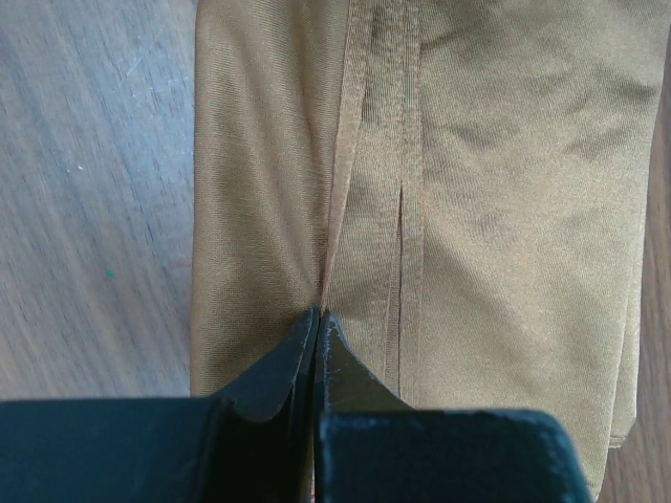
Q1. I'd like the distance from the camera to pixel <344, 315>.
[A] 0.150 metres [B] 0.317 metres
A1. A

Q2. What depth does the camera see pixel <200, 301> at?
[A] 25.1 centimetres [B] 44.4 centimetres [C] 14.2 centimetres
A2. C

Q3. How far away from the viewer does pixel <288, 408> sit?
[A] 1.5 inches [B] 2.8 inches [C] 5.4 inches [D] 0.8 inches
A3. B

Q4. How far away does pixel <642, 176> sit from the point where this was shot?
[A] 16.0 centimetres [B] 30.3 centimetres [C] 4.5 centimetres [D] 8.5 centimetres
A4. A

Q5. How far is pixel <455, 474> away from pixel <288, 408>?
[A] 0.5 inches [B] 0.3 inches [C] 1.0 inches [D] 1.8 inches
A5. D

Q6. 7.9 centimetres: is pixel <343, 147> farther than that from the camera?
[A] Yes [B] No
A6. A

